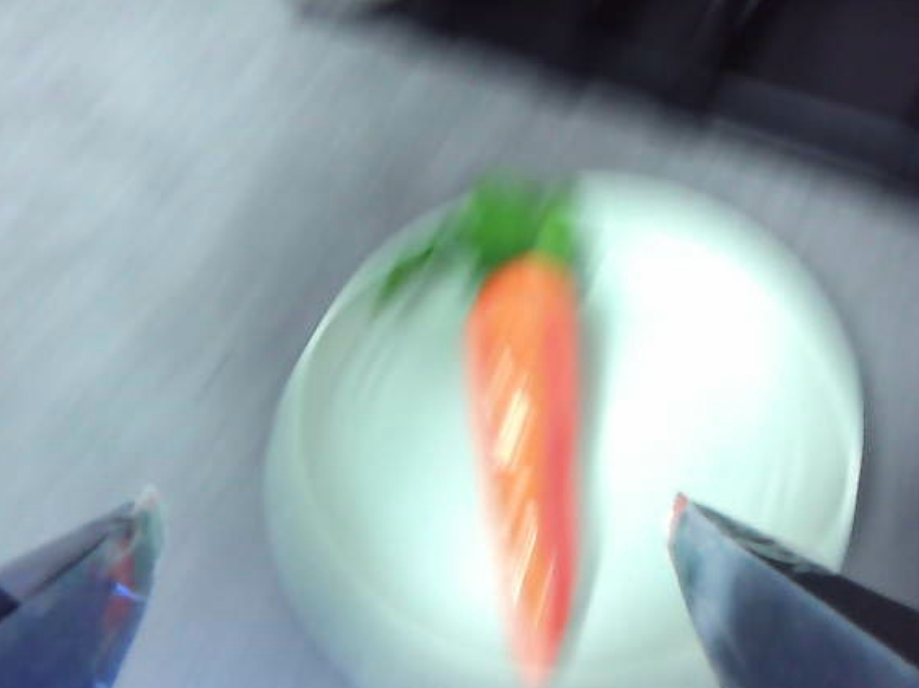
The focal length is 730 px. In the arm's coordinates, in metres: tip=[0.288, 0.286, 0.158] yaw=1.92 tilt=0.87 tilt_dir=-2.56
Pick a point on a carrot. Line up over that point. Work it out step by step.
Carrot: at (525, 425)
Where the gripper would land: (519, 622)
Gap right in the image ≈ 0.010 m
Gap up in the image ≈ 0.057 m
Image right, in the arm's axes = (cos(yaw), sin(yaw)) = (cos(1.92), sin(1.92)) = (-0.342, 0.940)
Image up, in the arm's axes = (-sin(yaw), cos(yaw)) = (-0.940, -0.342)
Move = gap right × image right + gap up × image up = 0.010 × (-0.342, 0.940) + 0.057 × (-0.940, -0.342) = (-0.057, -0.010) m
Goal = tip + move = (0.288, 0.286) + (-0.057, -0.010) = (0.231, 0.276) m
Length of the move = √((-0.057)² + (-0.010)²) = 0.058 m
Lined up before the move (within 0.02 m)? 0.058 ≥ 0.02, so no
